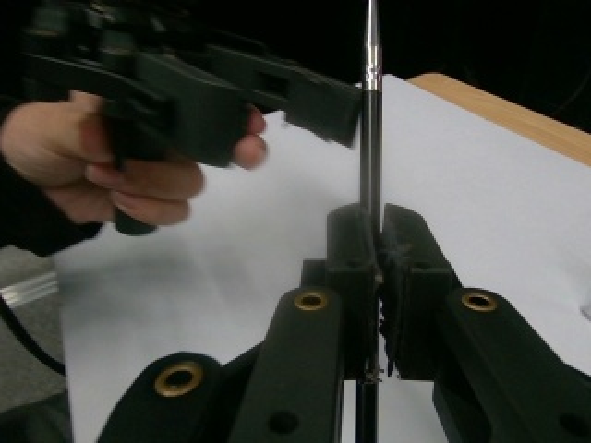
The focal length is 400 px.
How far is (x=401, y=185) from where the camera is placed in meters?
0.408

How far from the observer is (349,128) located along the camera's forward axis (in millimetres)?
164

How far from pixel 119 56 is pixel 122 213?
0.122 metres

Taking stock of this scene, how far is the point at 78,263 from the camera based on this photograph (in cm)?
38.9

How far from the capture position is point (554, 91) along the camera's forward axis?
1346 millimetres

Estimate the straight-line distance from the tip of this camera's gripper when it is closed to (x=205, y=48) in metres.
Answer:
0.136

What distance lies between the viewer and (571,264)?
0.989 ft

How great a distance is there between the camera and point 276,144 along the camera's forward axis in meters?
0.503

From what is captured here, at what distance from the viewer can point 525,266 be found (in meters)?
0.307

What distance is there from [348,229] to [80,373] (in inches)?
11.36

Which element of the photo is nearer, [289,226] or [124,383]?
[124,383]

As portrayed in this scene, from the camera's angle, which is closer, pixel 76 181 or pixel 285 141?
pixel 76 181

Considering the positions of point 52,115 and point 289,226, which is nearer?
point 52,115

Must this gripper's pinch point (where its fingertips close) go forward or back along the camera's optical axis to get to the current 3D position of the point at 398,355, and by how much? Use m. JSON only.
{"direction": "back", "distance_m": 0.033}

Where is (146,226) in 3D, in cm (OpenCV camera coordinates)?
(-8.9, 0.3, 25.1)

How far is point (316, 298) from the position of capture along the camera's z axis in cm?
7.3

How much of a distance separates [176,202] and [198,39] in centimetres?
9.0

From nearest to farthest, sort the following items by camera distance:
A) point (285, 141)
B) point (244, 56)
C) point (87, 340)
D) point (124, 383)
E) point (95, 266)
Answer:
point (244, 56), point (124, 383), point (87, 340), point (95, 266), point (285, 141)

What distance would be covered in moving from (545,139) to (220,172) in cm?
39.7

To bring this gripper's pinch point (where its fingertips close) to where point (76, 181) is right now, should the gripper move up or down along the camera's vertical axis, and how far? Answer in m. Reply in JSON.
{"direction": "up", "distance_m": 0.032}

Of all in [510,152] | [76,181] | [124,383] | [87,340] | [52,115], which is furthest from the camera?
[510,152]

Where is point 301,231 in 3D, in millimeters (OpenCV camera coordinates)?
(7, 10, 376)

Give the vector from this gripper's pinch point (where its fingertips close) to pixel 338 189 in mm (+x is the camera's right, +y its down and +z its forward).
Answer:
(27, -42, 306)

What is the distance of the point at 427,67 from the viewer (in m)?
1.518

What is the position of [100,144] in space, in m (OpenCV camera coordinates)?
(-0.093, -0.037, 0.200)

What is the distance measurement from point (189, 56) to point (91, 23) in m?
0.038

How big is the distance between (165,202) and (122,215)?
0.099 ft
